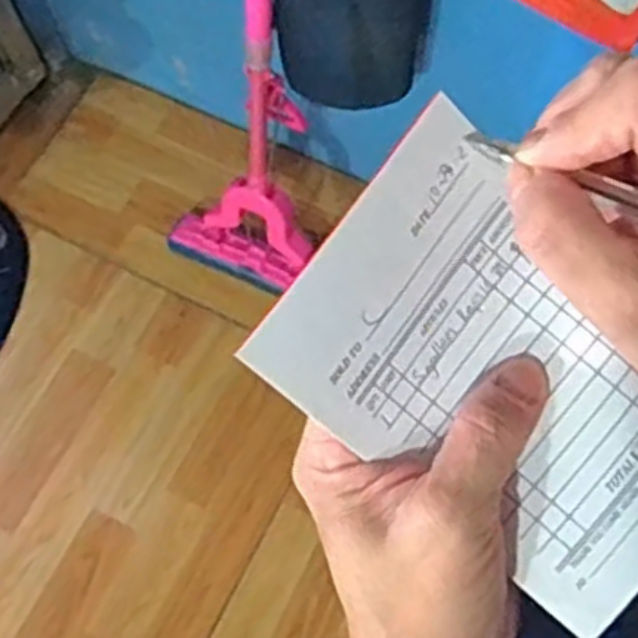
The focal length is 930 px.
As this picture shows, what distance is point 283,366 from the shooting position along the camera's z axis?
269mm

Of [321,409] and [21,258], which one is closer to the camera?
[321,409]

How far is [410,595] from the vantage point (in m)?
0.270

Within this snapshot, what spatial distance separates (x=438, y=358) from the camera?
0.292 meters

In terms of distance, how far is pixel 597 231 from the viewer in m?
0.243

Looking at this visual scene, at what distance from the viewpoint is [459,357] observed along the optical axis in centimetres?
29.4

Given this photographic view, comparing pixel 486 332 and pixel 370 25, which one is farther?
pixel 370 25

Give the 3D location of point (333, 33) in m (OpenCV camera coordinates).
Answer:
(0.017, -0.310, 0.997)

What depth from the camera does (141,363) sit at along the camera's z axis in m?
1.508

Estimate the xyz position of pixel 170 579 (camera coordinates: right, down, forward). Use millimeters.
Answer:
(-207, 371, 1391)

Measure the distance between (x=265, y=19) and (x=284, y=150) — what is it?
1.914 ft

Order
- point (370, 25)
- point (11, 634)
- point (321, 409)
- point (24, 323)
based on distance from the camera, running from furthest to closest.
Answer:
1. point (24, 323)
2. point (11, 634)
3. point (370, 25)
4. point (321, 409)

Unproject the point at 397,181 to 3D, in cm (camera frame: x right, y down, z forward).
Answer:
(2.4, -4.1, 27.6)

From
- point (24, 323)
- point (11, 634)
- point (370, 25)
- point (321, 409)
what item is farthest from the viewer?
point (24, 323)

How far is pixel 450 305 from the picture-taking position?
11.45 inches

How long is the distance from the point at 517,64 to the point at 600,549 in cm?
94.0

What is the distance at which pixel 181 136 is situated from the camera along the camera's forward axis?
163.8 centimetres

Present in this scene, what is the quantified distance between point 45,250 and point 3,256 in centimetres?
6.6

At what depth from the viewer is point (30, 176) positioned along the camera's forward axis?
164.1cm

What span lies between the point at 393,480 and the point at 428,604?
0.037 m

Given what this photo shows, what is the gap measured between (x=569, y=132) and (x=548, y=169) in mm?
13

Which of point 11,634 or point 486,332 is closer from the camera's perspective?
point 486,332

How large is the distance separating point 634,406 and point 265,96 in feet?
3.115
